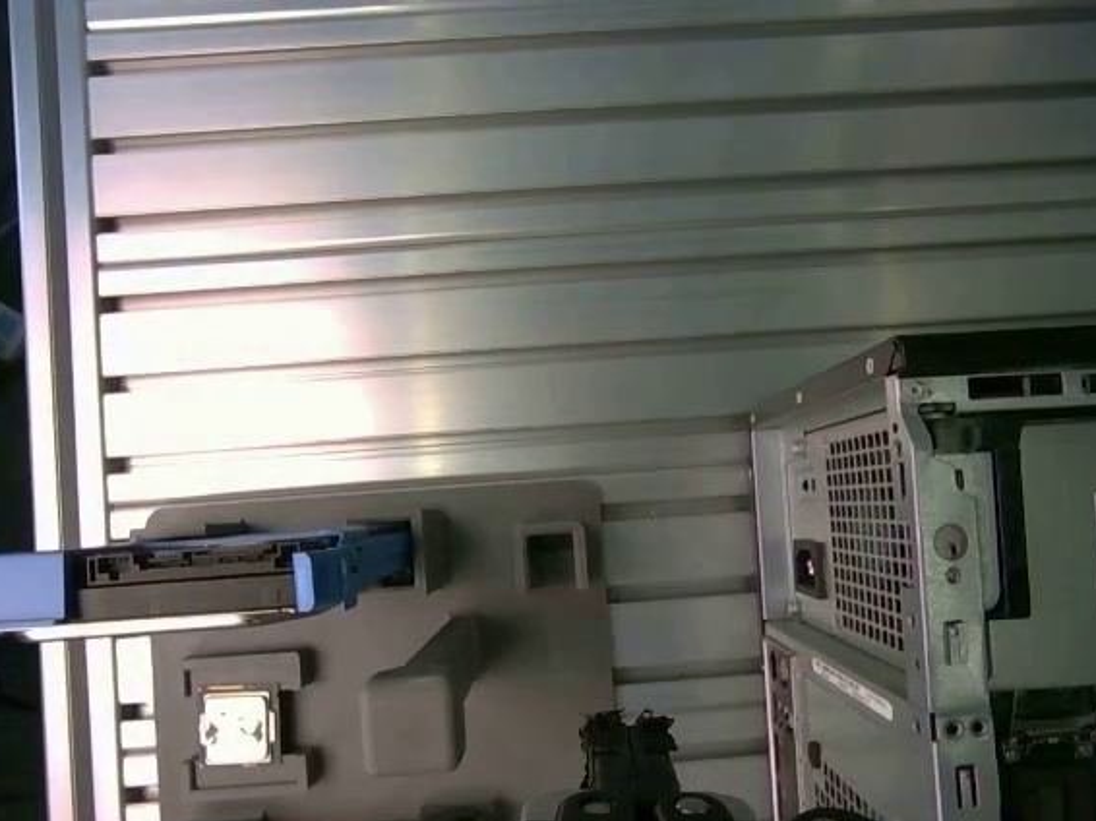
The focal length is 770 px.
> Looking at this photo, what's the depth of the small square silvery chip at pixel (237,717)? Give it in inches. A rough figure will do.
About 14 inches
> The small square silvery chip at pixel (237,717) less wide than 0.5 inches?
Nope
